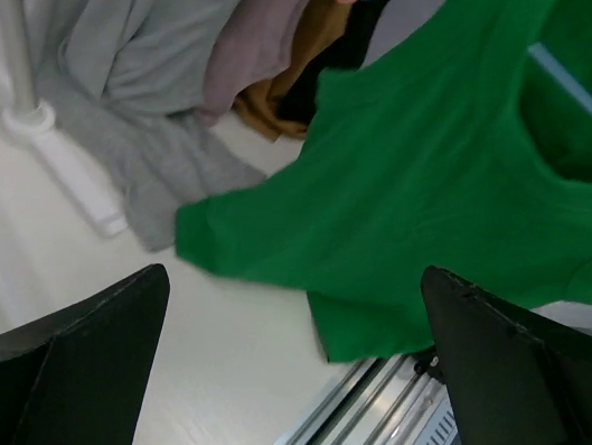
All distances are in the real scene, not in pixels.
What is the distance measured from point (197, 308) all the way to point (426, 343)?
303 millimetres

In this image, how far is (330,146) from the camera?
1.162 ft

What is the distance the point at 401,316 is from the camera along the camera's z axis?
1.678 ft

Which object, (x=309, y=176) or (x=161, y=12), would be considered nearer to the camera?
(x=309, y=176)

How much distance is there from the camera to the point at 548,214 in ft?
0.987

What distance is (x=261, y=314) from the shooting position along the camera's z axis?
1.802ft

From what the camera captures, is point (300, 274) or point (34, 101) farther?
point (34, 101)

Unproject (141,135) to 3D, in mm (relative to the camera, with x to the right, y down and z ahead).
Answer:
(-210, -119, 597)

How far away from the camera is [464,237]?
35.2 cm

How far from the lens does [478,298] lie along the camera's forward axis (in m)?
0.112

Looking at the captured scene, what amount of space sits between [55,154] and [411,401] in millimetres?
547

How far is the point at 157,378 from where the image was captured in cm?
47.1

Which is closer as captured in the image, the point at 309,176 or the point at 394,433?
the point at 309,176

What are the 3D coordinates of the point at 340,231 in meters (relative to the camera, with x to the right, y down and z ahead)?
(0.042, 0.008, 0.409)

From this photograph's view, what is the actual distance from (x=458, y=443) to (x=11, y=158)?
0.667 m

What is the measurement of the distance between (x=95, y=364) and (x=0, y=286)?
0.448m

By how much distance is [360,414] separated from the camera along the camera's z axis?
534mm

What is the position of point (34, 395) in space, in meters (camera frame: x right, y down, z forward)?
(-0.046, 0.030, 0.077)

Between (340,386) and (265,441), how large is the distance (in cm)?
11.5

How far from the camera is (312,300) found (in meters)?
0.573

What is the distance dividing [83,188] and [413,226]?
39.0 centimetres

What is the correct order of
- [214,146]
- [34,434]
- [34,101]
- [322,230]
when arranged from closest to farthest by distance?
[34,434] < [322,230] < [34,101] < [214,146]

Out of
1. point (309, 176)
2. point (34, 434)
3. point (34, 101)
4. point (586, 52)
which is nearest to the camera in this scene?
point (34, 434)
